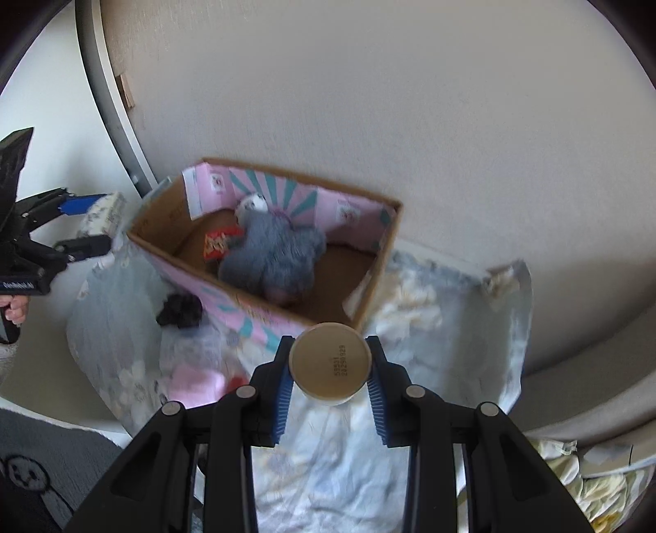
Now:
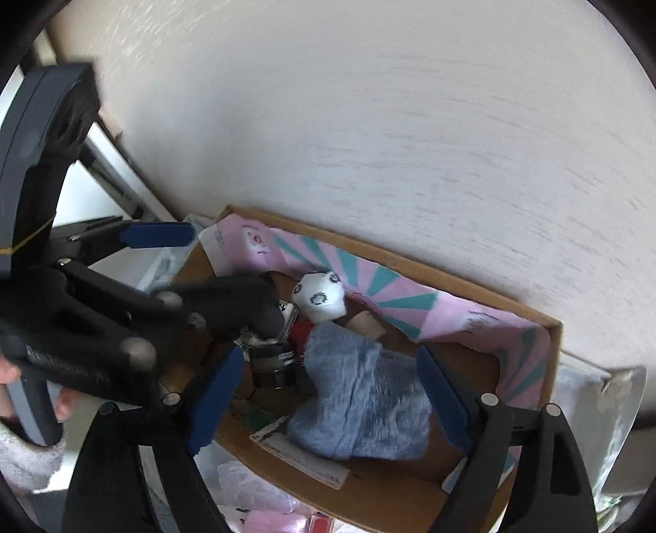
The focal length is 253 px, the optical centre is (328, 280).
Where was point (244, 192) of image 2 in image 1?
[215, 148]
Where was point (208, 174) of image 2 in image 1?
[195, 137]
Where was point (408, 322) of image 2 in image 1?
[307, 224]
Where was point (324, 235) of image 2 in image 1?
[258, 166]
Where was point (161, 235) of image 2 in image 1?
moved
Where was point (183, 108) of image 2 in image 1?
[192, 92]
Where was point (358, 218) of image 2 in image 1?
[277, 155]
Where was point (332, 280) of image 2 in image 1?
[259, 196]
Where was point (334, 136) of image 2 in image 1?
[267, 109]
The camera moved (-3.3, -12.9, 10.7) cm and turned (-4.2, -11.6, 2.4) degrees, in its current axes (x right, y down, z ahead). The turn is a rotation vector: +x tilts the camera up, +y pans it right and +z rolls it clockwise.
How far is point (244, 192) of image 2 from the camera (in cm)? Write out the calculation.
In image 1: (215, 148)
Lens distortion: too large to triangulate
Depth by eye ≈ 20.7 cm
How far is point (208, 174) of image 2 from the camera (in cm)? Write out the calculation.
In image 1: (195, 137)
Lens distortion: too large to triangulate
Depth by eye ≈ 20.9 cm
